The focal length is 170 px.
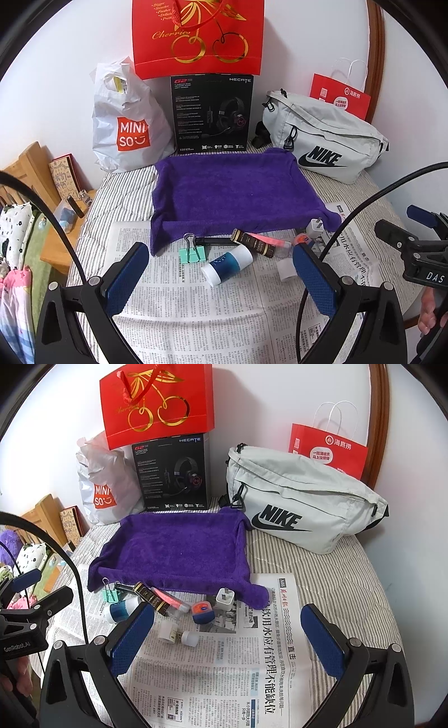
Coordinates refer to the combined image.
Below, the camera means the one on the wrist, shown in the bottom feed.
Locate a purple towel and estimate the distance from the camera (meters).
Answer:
(179, 548), 0.387 meters

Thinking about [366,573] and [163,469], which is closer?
[366,573]

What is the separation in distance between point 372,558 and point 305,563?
0.916 ft

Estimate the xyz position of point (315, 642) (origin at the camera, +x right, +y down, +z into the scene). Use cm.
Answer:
(5.0, 5.1, 8.0)

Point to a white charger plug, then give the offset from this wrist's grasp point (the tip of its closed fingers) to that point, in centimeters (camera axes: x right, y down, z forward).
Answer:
(225, 598), offset (-0.5, 3.3, 14.1)

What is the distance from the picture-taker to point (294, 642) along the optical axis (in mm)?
237

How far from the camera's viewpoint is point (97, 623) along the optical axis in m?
0.25

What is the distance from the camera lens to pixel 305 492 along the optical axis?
329 millimetres

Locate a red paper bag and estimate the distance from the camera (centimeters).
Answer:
[332, 447], 33.1 centimeters

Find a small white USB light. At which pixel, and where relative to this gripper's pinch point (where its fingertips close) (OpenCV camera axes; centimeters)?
[190,639], offset (-5.8, 9.1, 10.4)

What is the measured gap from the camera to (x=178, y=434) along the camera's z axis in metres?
0.34

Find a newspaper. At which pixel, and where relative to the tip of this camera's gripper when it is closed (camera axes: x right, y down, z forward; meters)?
[224, 677], offset (-0.006, 0.135, 0.068)

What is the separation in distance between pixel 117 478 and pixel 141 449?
0.10 metres

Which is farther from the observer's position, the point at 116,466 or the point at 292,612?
the point at 116,466

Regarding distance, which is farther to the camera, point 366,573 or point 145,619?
point 366,573

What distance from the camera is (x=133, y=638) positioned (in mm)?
74

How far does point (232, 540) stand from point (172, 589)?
0.590 feet

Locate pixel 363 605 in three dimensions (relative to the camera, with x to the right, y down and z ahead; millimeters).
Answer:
(291, 108, 272)

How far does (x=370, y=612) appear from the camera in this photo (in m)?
0.26

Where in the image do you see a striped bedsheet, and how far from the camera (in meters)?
[321,566], 0.353 meters

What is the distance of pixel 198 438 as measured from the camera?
0.35m

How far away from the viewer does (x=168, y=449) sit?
14.64 inches

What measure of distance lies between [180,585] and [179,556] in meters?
0.09
